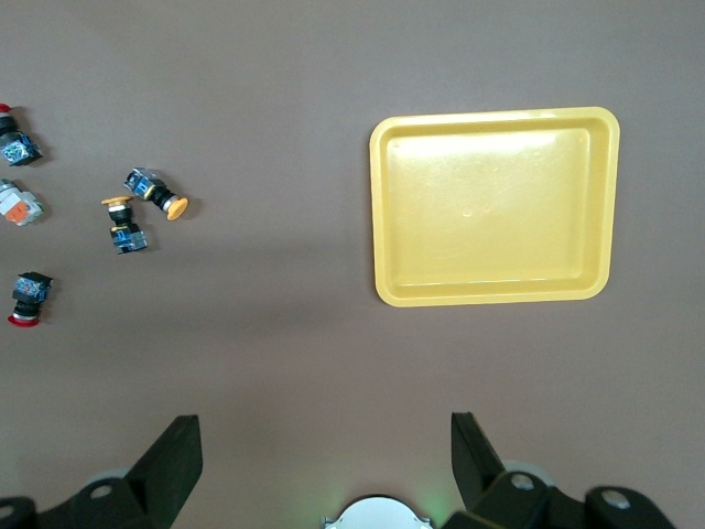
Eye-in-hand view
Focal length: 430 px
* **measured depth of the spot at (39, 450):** 71.5 centimetres
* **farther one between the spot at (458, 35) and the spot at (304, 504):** the spot at (304, 504)
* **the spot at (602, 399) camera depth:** 66.9 centimetres
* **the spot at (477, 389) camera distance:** 67.0 centimetres
